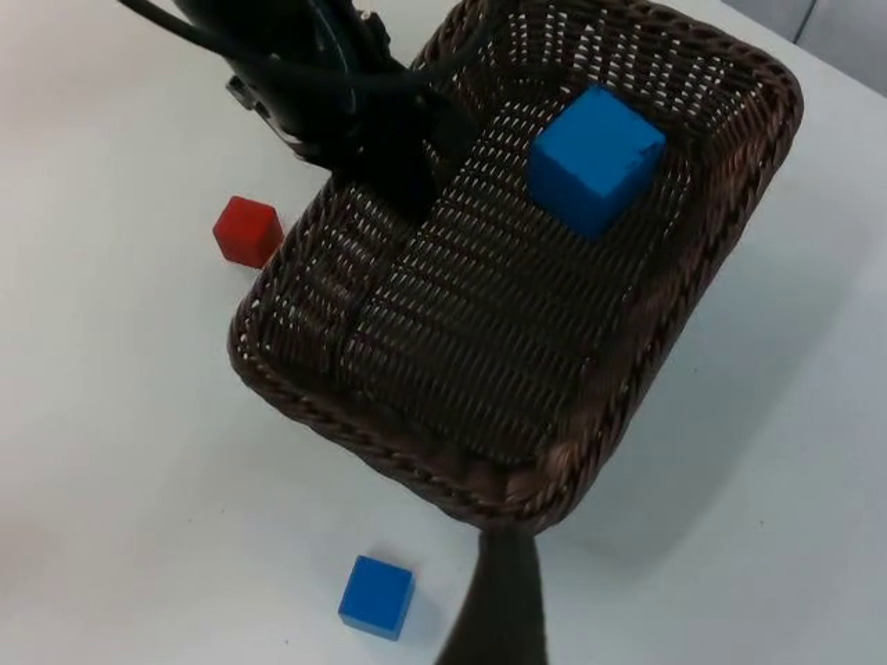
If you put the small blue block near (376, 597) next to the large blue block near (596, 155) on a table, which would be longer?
the large blue block
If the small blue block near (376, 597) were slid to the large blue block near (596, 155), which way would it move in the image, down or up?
up
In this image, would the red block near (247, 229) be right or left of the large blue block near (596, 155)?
left
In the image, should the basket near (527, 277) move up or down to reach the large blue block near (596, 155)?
up
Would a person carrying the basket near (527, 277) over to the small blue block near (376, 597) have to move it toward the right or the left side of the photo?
left
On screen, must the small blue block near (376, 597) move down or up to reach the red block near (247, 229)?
up
